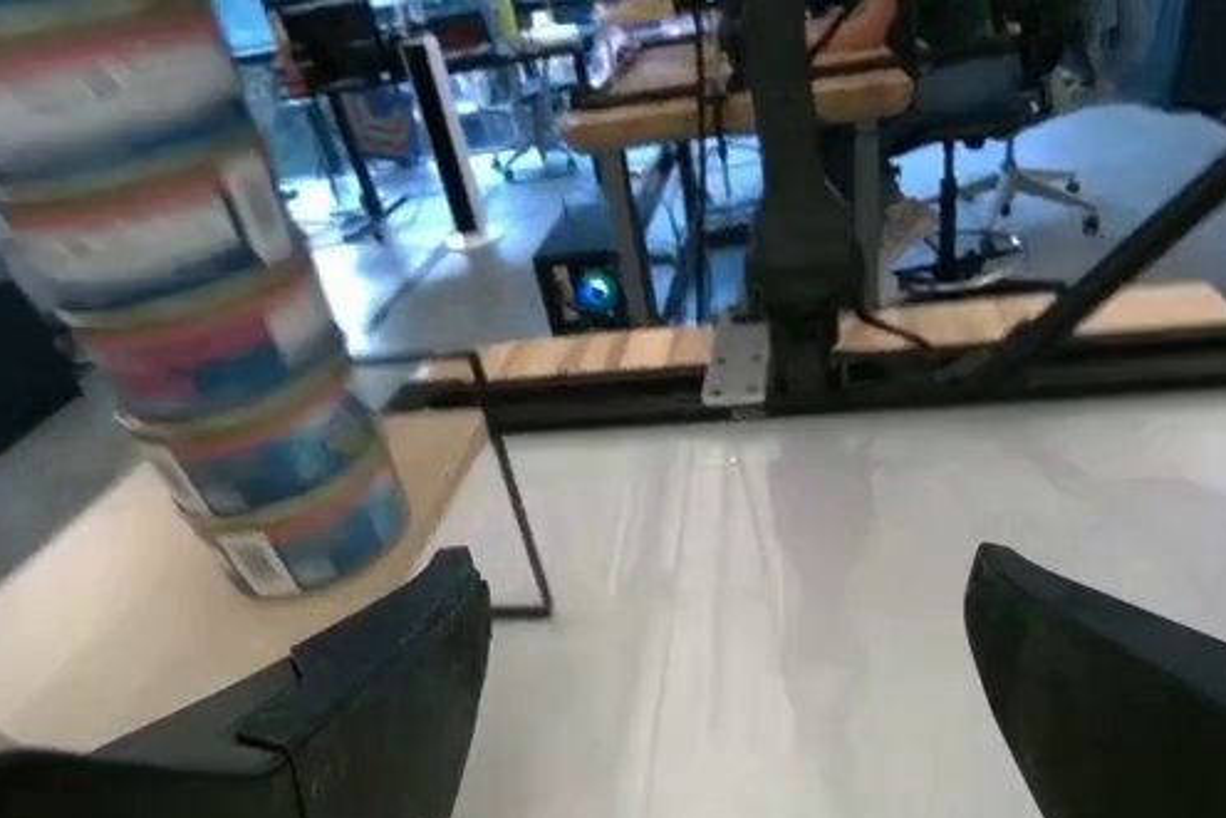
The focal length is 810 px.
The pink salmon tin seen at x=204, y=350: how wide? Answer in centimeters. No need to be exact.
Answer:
4 centimeters
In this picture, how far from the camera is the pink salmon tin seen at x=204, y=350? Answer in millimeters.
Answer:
263 millimeters
